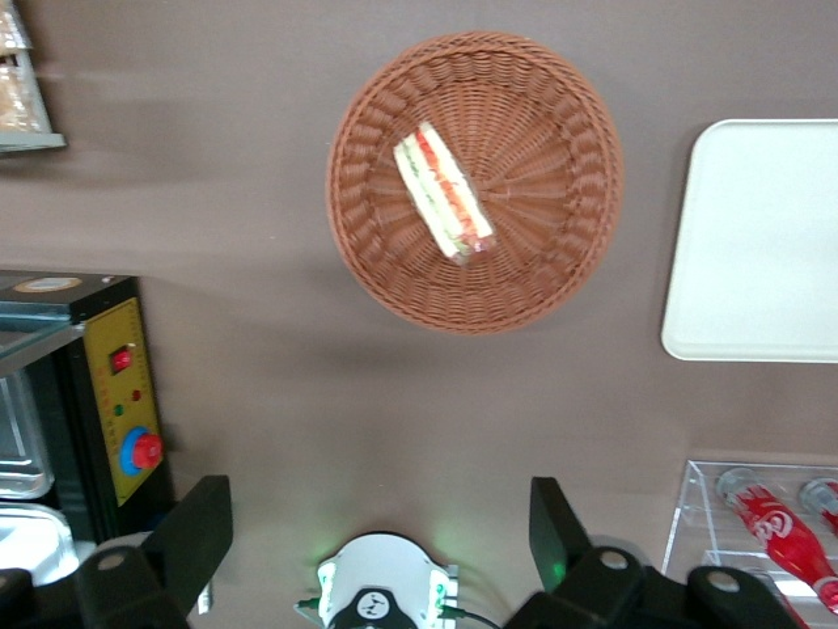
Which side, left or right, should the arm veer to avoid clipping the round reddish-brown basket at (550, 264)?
left
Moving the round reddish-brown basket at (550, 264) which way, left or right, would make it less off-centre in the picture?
left
